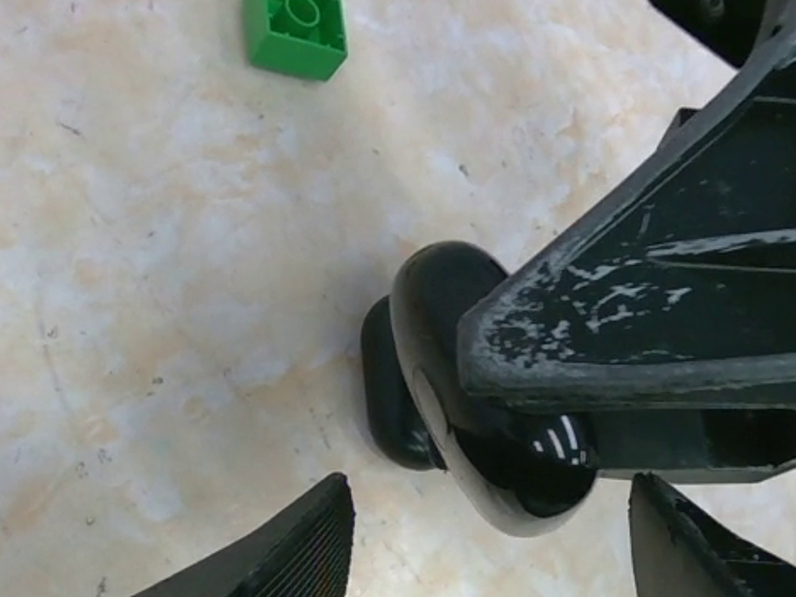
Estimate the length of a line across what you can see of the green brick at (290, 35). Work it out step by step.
Actual span: about 3.6 cm
Edges: (246, 35), (345, 35)
Span in pixels = 345 - 246 = 99 px
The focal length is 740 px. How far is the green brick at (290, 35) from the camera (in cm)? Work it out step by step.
Distance from the camera = focal length * actual span / span in pixels = 740 * 3.6 / 99 = 26.9 cm
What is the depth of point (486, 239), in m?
0.33
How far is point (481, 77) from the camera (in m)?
0.35
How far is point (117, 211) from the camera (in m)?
0.23
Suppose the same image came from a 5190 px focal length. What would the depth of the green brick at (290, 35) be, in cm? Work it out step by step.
Distance from the camera = focal length * actual span / span in pixels = 5190 * 3.6 / 99 = 188.7 cm
